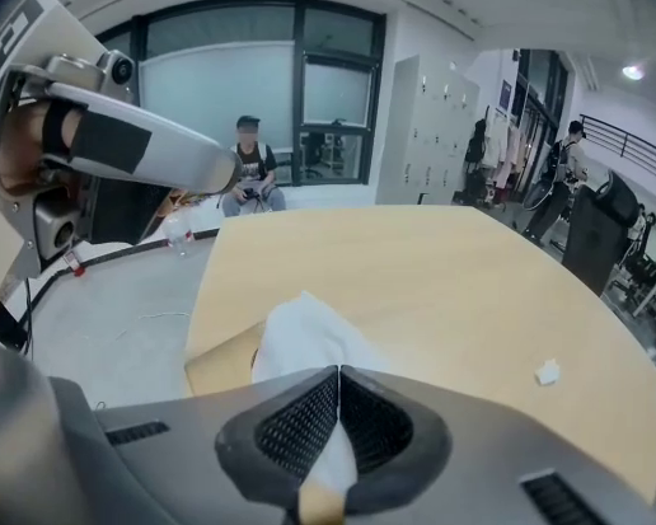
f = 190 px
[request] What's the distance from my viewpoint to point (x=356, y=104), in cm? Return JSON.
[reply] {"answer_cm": 187.7}
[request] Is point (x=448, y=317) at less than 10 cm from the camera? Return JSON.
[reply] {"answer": false}
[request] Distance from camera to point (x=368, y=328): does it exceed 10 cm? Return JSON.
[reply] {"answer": true}
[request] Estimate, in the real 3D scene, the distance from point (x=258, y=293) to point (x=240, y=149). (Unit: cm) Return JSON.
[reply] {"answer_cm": 173.2}
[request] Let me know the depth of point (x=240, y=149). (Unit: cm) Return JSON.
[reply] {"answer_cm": 150.7}
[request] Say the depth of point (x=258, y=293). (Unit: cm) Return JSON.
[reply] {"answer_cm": 28.8}
